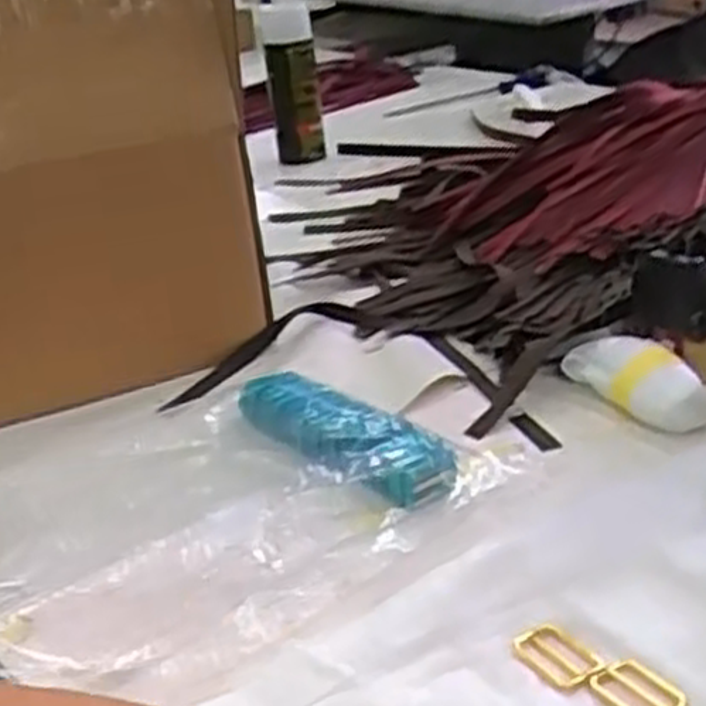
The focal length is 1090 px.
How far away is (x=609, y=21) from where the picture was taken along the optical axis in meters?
2.597

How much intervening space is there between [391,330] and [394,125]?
2.450ft

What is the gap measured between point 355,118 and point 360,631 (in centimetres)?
119.6

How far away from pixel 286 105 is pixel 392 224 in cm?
34.7

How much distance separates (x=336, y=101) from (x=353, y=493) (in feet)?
3.785

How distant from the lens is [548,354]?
83.6 centimetres

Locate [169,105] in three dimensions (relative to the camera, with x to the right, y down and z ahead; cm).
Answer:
(-14.1, -18.9, 86.0)

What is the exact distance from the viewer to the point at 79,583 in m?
0.640

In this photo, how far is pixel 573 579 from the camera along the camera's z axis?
1.932 feet

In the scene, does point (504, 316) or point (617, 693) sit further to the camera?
point (504, 316)

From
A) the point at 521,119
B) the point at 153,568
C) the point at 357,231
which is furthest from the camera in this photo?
the point at 521,119

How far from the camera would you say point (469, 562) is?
1.932ft

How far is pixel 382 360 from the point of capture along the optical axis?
918 millimetres

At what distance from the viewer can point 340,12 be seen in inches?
95.59

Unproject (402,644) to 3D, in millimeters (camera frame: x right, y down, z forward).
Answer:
(26, 151, 557)

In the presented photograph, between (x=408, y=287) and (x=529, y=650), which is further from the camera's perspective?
(x=408, y=287)

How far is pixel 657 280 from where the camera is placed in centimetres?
81.0

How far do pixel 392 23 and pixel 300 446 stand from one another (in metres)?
1.447

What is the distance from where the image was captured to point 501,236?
1.036 meters

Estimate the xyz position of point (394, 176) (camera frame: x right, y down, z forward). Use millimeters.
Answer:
(50, -212, 1331)

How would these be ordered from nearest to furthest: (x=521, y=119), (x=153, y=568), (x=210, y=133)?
(x=153, y=568), (x=210, y=133), (x=521, y=119)

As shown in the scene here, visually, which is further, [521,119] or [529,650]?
[521,119]

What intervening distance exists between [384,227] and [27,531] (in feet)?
2.011
